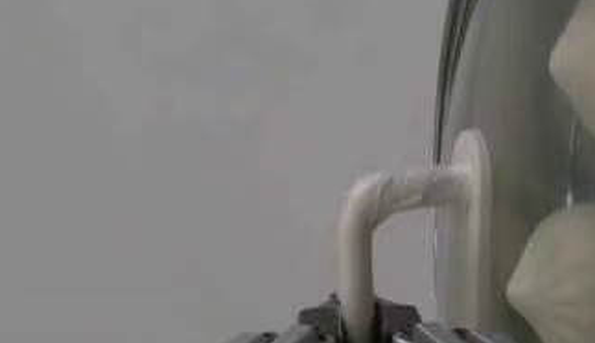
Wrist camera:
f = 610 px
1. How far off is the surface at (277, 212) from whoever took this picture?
~0.532 m
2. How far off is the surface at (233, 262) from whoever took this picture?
~0.527 m
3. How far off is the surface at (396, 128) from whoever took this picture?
~0.538 m
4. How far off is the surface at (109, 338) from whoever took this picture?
~0.518 m
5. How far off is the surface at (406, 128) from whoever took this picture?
~0.537 m
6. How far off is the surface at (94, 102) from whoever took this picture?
~0.538 m
